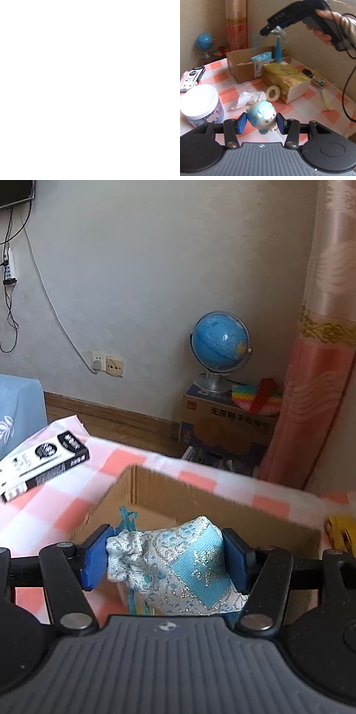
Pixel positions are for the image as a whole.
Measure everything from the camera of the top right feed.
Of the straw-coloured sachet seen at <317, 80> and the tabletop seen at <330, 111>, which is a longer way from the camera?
The straw-coloured sachet.
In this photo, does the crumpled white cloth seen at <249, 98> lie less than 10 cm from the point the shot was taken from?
No.
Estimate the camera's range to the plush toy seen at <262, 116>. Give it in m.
0.138 m.
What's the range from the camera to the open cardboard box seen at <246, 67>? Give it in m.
0.308 m.
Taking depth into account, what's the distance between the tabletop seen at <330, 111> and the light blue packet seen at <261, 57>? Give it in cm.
32.2 cm.
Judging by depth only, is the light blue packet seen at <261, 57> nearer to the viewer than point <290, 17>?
No.
